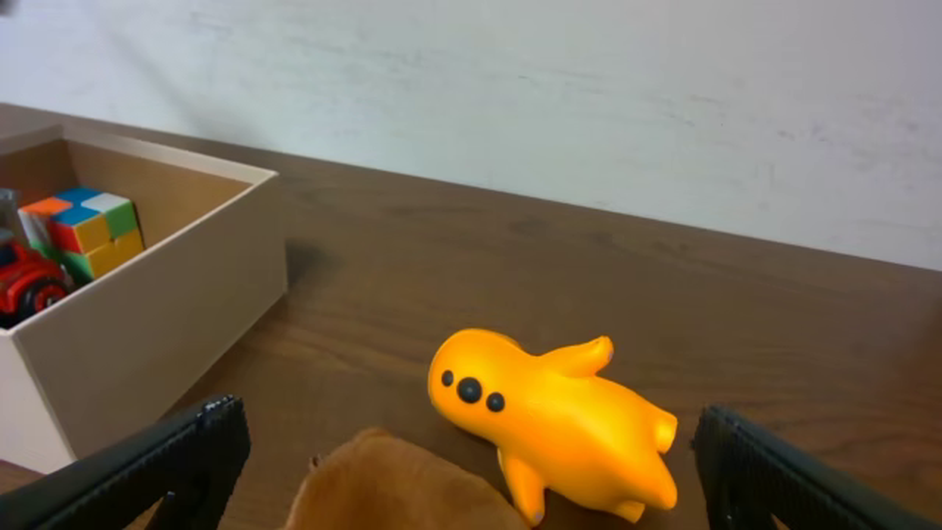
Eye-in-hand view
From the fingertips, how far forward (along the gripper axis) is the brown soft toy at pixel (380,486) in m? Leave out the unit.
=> 0.068
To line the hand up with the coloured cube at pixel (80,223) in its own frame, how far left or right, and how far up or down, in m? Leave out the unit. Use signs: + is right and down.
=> -0.279, 0.044
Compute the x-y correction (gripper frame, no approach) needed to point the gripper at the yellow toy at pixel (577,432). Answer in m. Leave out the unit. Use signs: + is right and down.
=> 0.054, 0.103
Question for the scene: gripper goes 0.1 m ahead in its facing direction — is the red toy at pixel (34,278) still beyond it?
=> yes
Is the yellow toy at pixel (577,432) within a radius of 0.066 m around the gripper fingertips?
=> no
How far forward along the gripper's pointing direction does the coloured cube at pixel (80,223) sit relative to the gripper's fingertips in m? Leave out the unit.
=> 0.247
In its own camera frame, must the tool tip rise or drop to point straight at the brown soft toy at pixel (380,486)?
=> down
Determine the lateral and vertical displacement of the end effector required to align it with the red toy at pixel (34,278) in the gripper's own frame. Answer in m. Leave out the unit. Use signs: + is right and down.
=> -0.279, 0.064
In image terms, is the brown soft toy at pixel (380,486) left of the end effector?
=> yes
